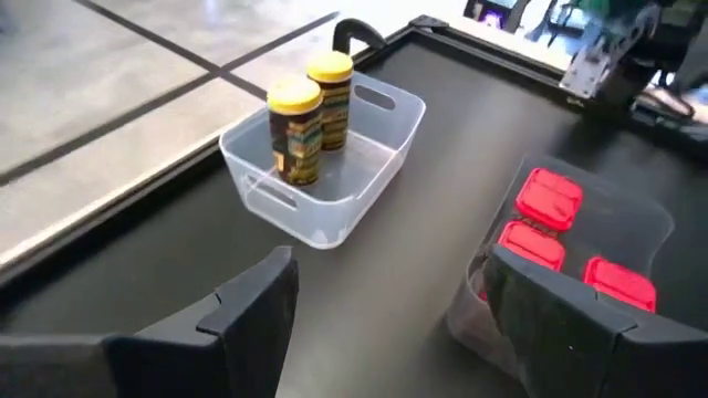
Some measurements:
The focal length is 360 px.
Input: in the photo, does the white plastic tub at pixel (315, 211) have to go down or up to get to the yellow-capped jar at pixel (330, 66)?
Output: up
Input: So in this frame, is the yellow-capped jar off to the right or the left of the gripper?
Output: left
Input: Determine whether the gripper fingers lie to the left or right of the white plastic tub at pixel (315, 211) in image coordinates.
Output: right
